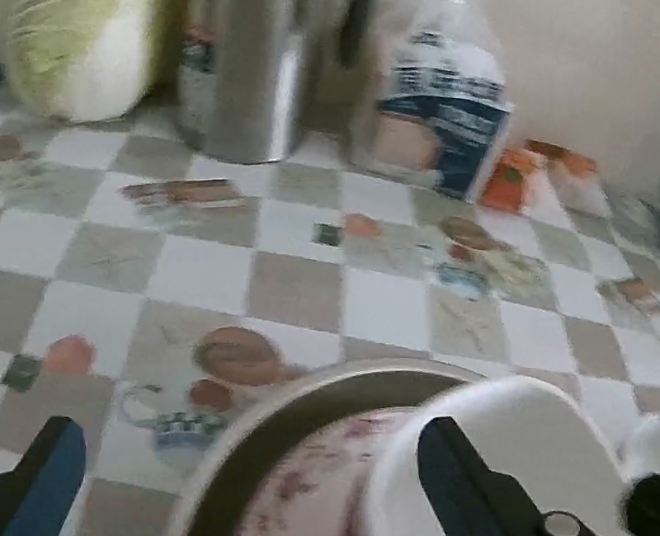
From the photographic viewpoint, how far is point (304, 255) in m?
0.378

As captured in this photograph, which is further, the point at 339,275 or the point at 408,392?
the point at 339,275

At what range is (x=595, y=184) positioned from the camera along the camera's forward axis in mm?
527

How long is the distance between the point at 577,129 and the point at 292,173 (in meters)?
0.364

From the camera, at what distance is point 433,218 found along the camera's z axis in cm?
45.1

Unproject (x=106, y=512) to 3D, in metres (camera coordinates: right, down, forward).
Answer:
(-0.112, 0.127, 0.221)

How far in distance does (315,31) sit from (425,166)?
156 millimetres

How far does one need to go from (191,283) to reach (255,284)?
0.044 meters

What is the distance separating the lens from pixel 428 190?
47.7 centimetres

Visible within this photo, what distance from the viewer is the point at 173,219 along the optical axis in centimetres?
36.9

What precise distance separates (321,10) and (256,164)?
5.90 inches

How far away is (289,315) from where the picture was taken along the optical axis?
33.8 cm

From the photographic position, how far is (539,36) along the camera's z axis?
47.2cm

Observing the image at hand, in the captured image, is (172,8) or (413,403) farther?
(172,8)

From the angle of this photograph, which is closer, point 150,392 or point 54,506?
point 54,506

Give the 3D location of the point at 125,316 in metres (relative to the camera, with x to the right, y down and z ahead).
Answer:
(-0.130, 0.031, 0.303)

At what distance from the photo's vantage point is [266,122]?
423 millimetres
